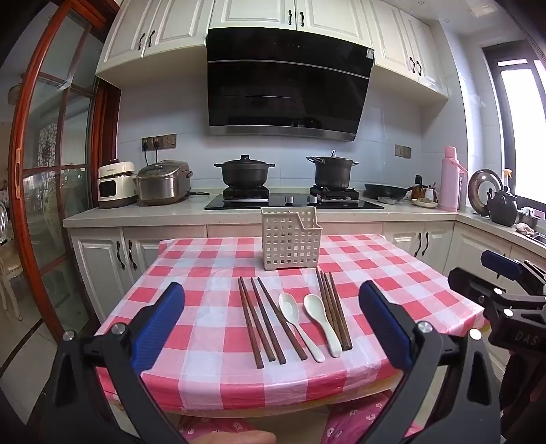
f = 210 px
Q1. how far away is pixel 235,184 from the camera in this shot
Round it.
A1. 38 inches.

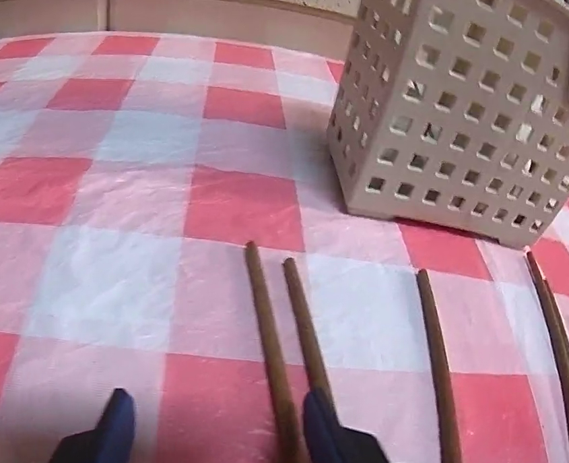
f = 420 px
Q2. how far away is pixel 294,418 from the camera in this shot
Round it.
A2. 5 inches.

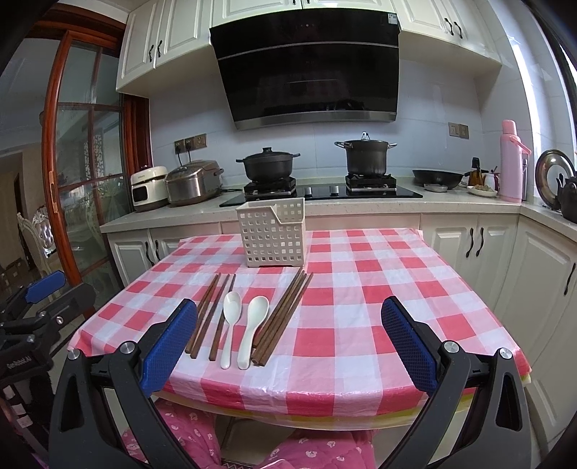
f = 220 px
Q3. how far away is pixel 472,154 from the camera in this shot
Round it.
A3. 41 inches.

